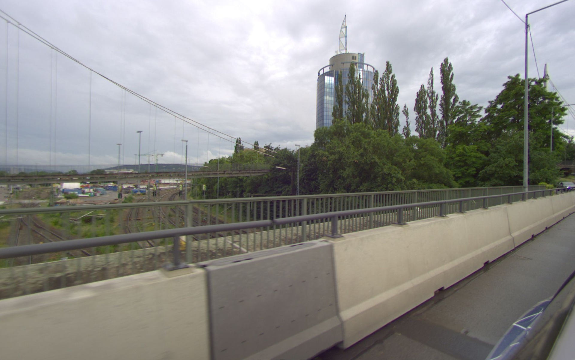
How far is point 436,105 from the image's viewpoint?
7591cm

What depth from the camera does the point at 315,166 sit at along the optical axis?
4353 centimetres

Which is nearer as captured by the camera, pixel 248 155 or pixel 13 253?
pixel 13 253

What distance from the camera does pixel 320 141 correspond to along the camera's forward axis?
46305mm

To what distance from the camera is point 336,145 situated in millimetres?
39982

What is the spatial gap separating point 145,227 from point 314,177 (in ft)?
111

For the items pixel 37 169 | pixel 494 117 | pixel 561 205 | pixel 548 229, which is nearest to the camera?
pixel 548 229

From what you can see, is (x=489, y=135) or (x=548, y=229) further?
(x=489, y=135)

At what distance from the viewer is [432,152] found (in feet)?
114

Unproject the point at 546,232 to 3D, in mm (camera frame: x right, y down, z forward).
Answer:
(7557, 1536, 8558)

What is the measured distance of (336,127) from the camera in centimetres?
4358

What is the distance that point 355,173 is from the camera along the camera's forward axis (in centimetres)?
3392

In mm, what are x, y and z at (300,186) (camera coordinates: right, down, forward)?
(2662, 1442, 46986)

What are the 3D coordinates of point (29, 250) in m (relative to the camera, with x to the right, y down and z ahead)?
(-32.63, 9.11, 38.20)

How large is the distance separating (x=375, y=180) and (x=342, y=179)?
513 cm

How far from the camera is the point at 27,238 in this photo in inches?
1794

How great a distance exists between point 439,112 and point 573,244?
3100 inches

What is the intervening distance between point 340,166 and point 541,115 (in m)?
31.2

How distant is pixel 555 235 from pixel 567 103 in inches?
1929

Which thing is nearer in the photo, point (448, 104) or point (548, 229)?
point (548, 229)

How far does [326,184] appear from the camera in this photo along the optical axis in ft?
127

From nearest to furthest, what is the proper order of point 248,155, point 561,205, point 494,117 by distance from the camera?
point 561,205
point 494,117
point 248,155

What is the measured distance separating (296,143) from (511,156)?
2719 cm
